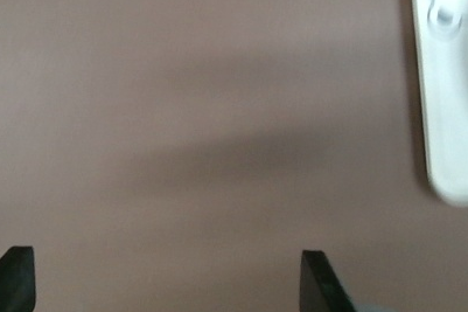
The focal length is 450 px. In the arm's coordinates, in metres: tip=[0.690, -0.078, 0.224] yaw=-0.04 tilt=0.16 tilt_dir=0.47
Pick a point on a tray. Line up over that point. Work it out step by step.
Tray: pixel (462, 110)
Going straight down, the gripper lands at: (149, 174)
Gap right in the picture ≈ 0.298 m
Gap up in the picture ≈ 0.047 m
Picture right, in the arm's axes = (cos(yaw), sin(yaw)) = (cos(-0.04), sin(-0.04)) = (0.999, -0.040)
Picture up, in the arm's axes = (-sin(yaw), cos(yaw)) = (0.040, 0.999)
Move = gap right * picture right + gap up * picture up = 0.298 * (0.999, -0.040) + 0.047 * (0.040, 0.999) = (0.300, 0.035) m
Target = tip + move = (0.690, -0.078) + (0.300, 0.035) = (0.990, -0.043) m
Length of the move = sqrt(0.300^2 + 0.035^2) = 0.302 m
Lined up before moving (within 0.02 m)? 0.302 >= 0.02, so no
